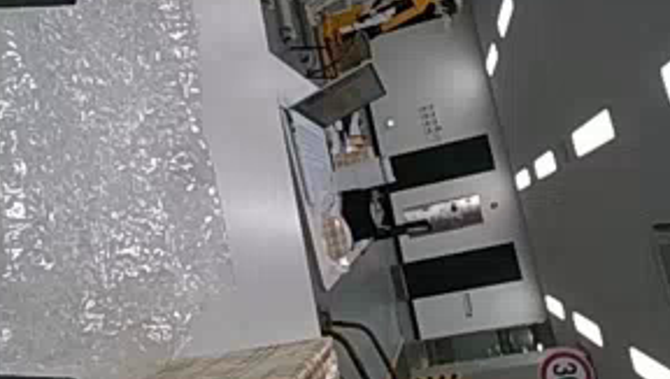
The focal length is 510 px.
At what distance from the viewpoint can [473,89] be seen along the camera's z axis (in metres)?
7.745

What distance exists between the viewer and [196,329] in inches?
14.63

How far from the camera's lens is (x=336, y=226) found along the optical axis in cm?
130.6

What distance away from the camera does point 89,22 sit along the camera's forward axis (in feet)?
1.010

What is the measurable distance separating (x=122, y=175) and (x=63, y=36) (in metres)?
0.086

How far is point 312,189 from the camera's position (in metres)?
1.266

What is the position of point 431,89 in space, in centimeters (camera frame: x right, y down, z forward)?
(147.0, -153.3, 777.6)

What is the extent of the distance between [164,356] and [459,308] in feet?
27.001

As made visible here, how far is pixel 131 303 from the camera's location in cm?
28.7

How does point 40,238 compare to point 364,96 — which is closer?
point 40,238

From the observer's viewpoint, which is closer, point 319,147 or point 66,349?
point 66,349

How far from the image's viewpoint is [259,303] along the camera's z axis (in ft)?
1.649

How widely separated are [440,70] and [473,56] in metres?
0.526

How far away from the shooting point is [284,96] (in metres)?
1.275

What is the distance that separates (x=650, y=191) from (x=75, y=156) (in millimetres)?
4723

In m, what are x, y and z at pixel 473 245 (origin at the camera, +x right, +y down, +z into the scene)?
(2.166, 0.879, 7.997)

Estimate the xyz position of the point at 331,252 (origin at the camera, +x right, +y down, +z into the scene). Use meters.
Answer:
(-0.010, 0.160, 1.287)

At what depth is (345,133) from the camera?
2.020 metres

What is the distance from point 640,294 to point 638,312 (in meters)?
0.301

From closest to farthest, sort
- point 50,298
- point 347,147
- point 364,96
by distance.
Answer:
point 50,298
point 364,96
point 347,147

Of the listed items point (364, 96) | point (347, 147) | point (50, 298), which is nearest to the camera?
point (50, 298)

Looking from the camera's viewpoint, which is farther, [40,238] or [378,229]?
[378,229]

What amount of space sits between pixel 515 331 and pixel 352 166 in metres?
7.271
